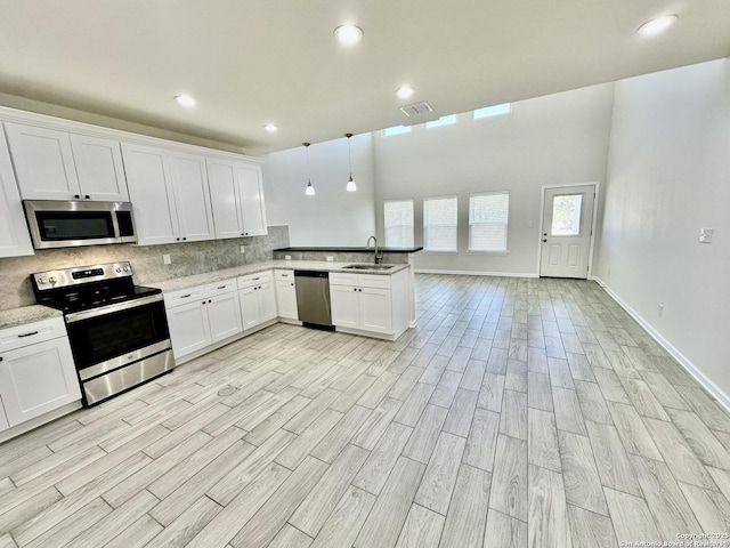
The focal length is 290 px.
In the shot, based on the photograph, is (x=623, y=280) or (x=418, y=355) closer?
(x=418, y=355)

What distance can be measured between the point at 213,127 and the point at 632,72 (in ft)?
14.1

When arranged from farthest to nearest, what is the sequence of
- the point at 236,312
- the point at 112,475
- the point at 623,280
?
the point at 623,280, the point at 236,312, the point at 112,475

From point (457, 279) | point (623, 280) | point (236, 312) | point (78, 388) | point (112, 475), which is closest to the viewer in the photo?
point (112, 475)

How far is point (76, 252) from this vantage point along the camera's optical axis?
2793mm

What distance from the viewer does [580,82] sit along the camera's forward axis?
2.70 metres

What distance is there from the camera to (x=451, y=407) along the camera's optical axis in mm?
2367

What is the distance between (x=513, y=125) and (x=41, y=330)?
8111 mm

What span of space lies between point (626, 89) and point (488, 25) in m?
4.92

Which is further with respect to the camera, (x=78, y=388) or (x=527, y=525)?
(x=78, y=388)

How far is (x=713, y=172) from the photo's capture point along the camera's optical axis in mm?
2465

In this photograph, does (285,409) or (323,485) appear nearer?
(323,485)

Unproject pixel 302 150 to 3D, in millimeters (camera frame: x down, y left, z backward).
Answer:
(-2629, 1320, -6137)

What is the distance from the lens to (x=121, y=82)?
2309 mm

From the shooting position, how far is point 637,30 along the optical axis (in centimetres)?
190

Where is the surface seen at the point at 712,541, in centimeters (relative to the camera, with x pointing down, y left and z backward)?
(123, -160, -133)

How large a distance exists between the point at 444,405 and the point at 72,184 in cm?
373

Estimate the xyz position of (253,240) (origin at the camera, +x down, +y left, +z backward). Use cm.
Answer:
(-54, 177, -460)

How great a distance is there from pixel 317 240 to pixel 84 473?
584 centimetres

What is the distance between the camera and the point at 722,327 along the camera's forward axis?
2295 mm

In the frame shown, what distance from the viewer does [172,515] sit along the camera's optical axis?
5.13 feet

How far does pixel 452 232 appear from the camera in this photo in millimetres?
7484

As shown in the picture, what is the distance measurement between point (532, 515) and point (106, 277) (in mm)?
3957
